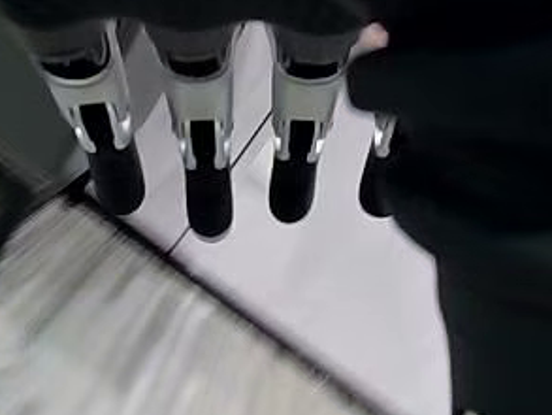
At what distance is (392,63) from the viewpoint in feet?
0.22

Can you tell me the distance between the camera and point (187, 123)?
17.3cm

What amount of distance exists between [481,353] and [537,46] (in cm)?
3.6

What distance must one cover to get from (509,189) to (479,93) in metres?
0.01

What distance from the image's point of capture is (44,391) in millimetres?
822

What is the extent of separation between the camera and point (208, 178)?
0.19m

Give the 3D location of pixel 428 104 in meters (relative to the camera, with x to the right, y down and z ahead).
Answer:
(0.015, -0.010, 0.063)

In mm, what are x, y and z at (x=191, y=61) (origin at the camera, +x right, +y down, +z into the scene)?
(-21, -34, 153)

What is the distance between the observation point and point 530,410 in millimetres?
68

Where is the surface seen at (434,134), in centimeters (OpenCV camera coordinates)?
(1.7, -0.7, 6.6)

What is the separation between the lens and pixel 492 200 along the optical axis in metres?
0.06

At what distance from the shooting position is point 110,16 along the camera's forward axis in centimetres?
9.0

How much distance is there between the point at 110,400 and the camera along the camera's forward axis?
884mm

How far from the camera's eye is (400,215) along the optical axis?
76 millimetres
